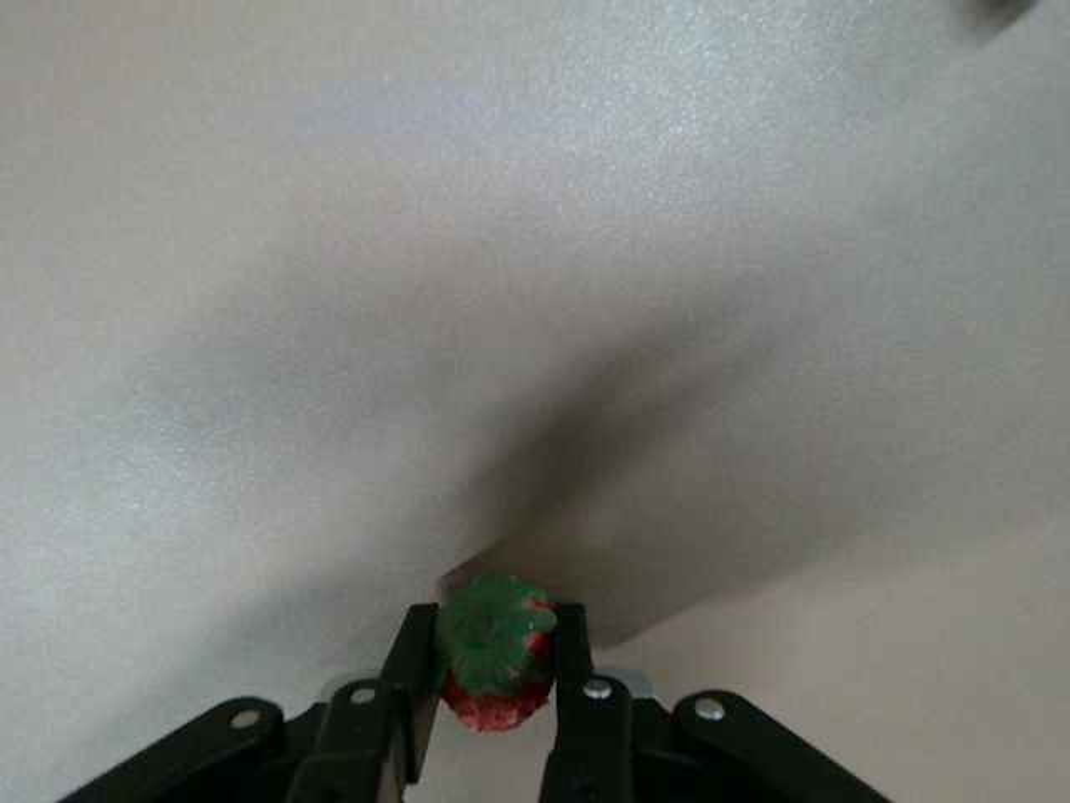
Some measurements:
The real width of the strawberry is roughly 25 millimetres.
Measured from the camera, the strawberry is 131 millimetres away.
